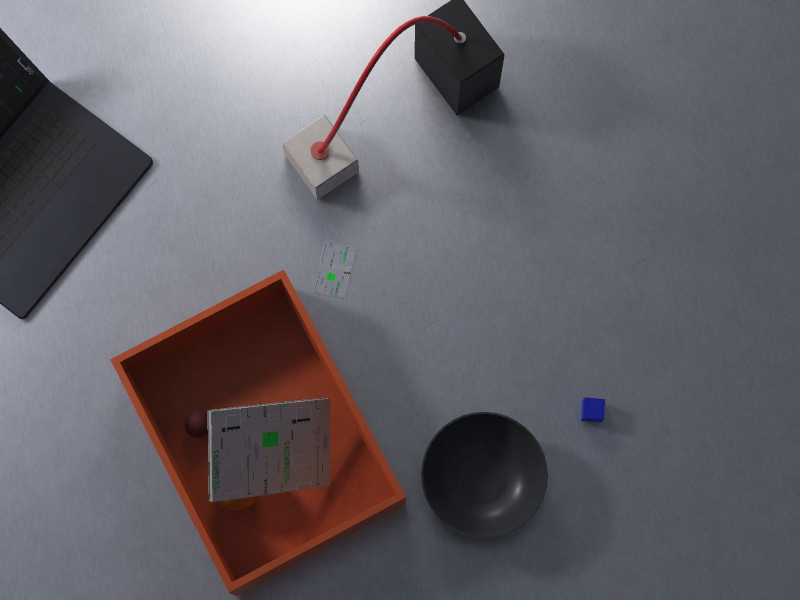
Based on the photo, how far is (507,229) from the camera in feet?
9.258

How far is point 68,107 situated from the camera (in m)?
2.854

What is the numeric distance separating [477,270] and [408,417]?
26.5cm

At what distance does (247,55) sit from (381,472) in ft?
2.409

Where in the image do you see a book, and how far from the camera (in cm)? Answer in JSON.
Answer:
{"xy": [268, 448], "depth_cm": 265.1}

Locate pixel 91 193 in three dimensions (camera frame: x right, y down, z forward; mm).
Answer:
(-503, -174, 2823)

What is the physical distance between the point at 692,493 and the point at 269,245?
2.573ft

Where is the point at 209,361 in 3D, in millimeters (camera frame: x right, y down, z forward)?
(-305, 98, 2772)

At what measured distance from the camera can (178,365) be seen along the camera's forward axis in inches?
109.09

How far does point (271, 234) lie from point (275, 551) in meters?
0.512

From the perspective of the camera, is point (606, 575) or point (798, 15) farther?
point (798, 15)

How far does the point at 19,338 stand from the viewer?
9.132ft

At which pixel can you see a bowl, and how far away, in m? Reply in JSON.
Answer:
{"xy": [484, 475], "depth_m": 2.732}

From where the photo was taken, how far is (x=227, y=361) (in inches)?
109.15

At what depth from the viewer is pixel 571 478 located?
8.973 ft

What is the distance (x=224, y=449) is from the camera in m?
2.612

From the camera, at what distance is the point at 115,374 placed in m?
2.771
